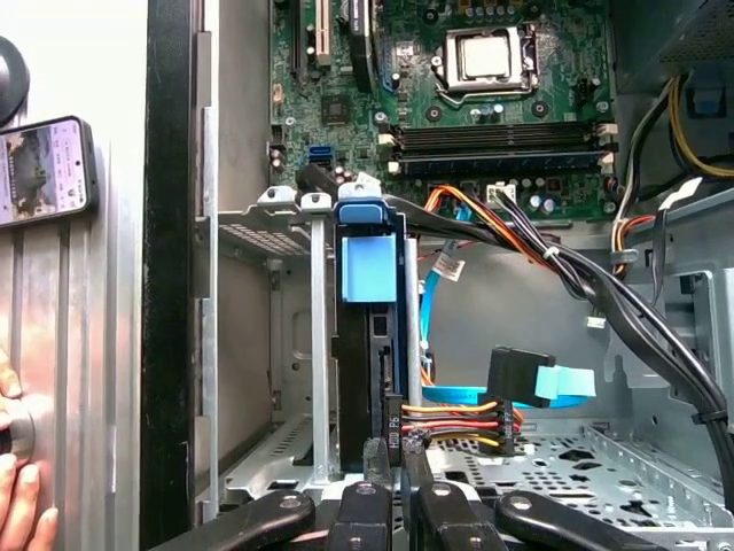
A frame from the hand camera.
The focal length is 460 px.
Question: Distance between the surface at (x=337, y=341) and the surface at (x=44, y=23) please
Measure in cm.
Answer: 40.1 centimetres

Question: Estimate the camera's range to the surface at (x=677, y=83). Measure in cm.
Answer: Close to 30.4 centimetres.

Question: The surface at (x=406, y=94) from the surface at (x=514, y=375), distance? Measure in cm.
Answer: ~23.8 centimetres

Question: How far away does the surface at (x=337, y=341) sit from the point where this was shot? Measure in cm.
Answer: About 18.4 centimetres from the camera.

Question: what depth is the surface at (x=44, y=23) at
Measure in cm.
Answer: Depth: 37.5 centimetres.

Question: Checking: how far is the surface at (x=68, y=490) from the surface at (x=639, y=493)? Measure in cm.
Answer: About 38.8 centimetres.

